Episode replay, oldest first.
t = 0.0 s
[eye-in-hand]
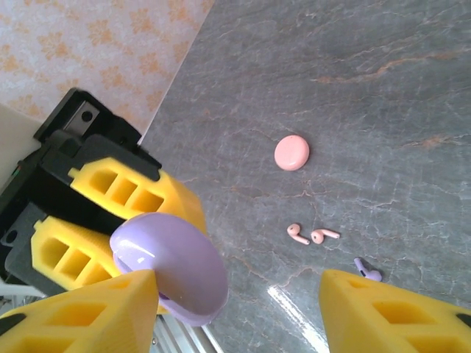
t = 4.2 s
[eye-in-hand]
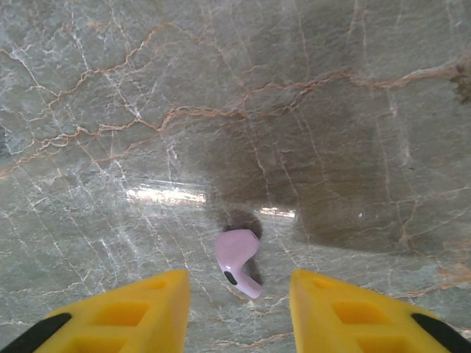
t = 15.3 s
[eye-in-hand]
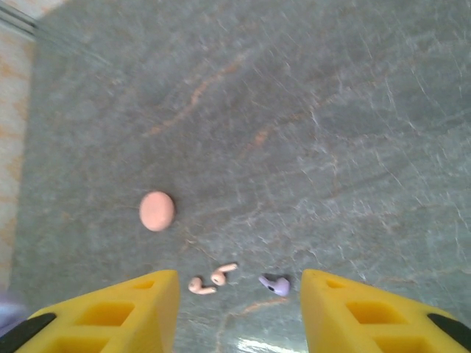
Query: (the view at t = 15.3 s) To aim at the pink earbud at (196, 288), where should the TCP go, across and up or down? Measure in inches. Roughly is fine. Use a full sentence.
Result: The in-plane displacement between the gripper axis and the pink earbud at (196, 288) amounts to 2 inches to the left and 7 inches down.
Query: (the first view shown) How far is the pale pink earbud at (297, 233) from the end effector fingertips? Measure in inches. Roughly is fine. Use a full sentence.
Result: The separation between the fingertips and the pale pink earbud at (297, 233) measures 11 inches.
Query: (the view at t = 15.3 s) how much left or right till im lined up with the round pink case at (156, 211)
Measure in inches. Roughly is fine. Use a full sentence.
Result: The side-to-side move that centers the gripper on the round pink case at (156, 211) is 4 inches to the left.
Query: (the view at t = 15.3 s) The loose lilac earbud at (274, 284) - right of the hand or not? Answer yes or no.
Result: yes
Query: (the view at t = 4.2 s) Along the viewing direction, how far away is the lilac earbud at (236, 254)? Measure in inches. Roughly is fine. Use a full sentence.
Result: Along the camera's viewing axis, the lilac earbud at (236, 254) is 4 inches out.
